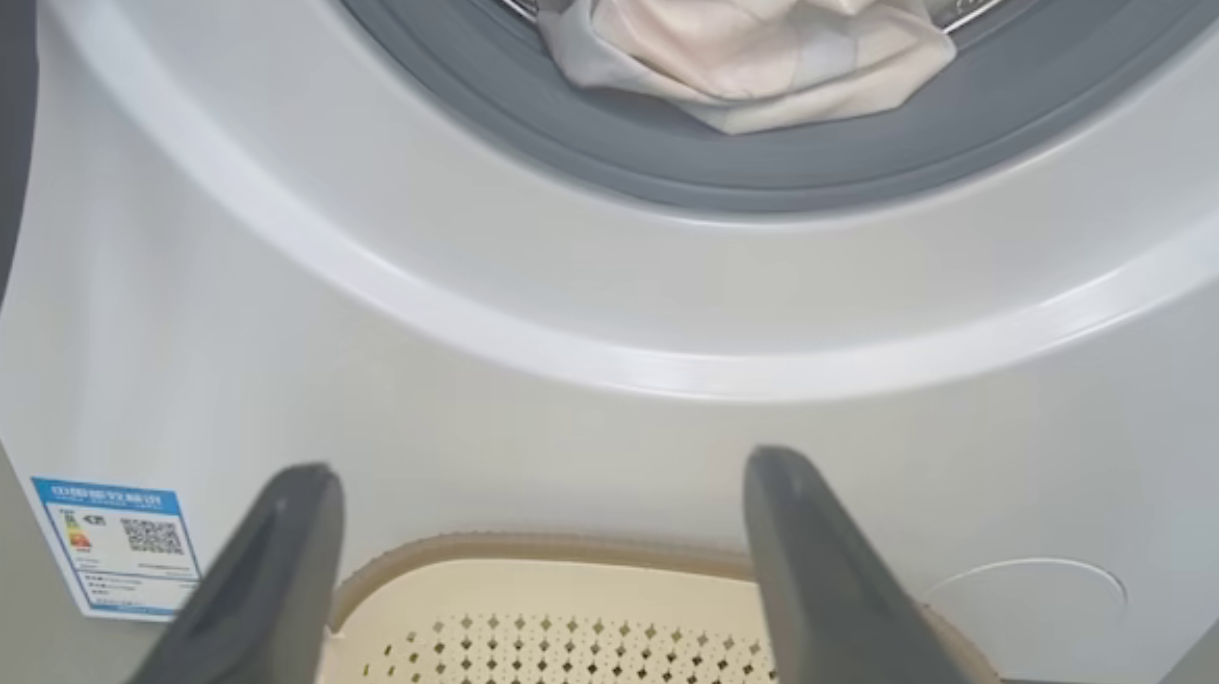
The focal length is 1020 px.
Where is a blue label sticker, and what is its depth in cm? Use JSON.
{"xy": [123, 537], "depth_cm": 44.6}
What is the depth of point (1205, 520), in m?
0.424
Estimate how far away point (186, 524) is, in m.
0.437
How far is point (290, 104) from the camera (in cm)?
32.2
